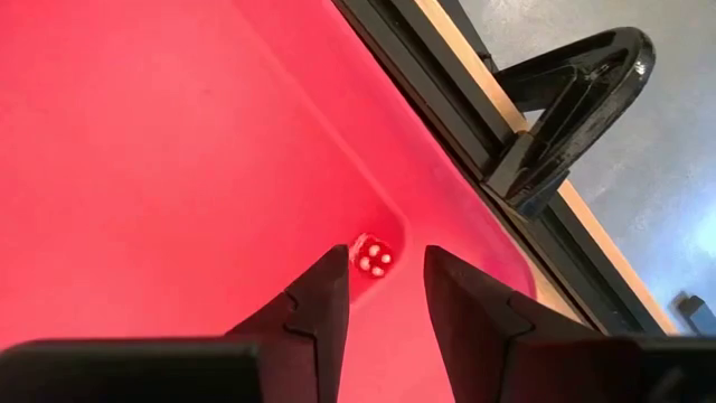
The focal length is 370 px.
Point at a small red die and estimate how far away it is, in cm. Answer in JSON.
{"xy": [371, 253], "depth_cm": 14.9}
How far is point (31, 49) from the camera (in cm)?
12.0
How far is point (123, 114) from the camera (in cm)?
12.7
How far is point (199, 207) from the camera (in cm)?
13.6
